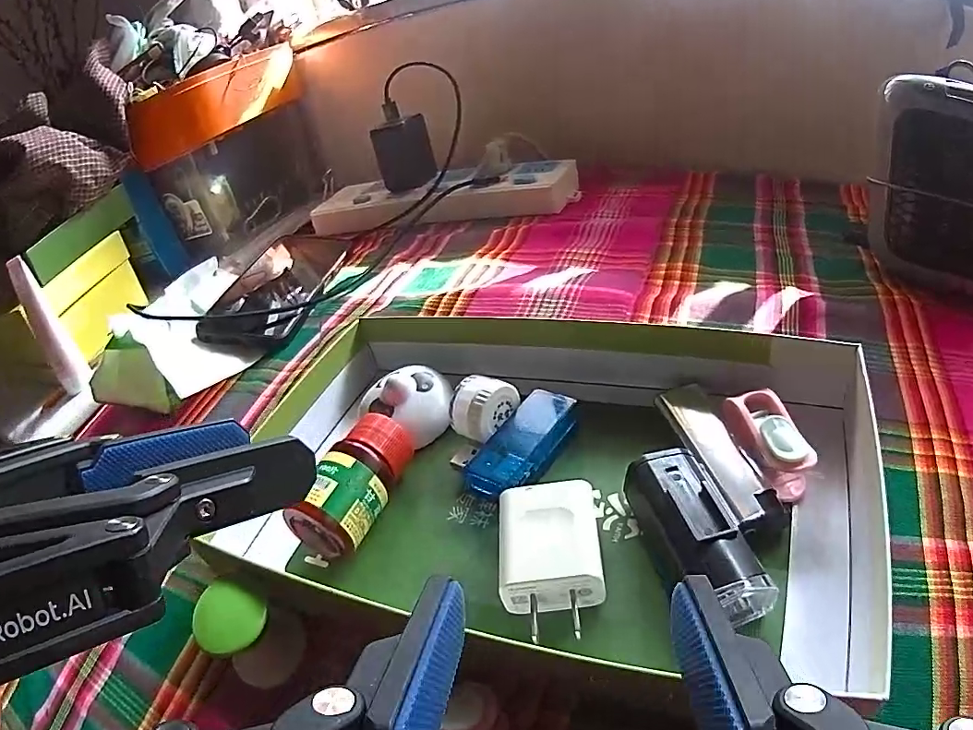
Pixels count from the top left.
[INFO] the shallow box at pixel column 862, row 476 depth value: 18.3cm
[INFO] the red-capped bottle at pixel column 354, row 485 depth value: 20.0cm
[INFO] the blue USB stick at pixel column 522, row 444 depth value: 22.0cm
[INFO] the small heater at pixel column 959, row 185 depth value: 24.3cm
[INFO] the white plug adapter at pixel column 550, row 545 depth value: 17.7cm
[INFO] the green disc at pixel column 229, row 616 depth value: 16.1cm
